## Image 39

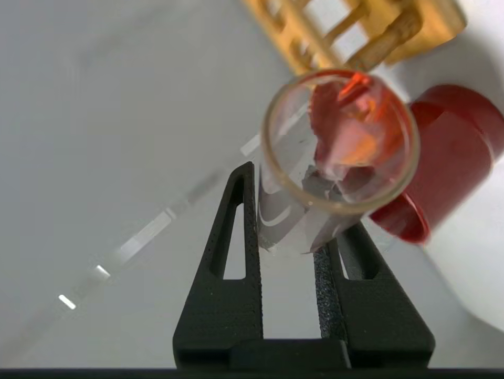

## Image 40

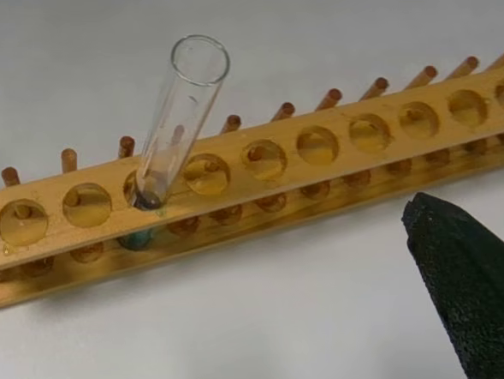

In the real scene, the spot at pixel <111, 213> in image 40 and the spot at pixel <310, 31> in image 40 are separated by 9.7 inches, point to point.
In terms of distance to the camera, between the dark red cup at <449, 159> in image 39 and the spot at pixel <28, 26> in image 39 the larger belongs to the spot at pixel <28, 26> in image 39.
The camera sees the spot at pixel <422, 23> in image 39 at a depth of 7.9 inches.
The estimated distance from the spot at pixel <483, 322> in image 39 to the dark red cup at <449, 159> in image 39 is 17.3 inches.
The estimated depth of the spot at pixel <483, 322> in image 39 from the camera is 20.1 inches.
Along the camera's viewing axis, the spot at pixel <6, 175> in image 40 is 9.9 inches out.
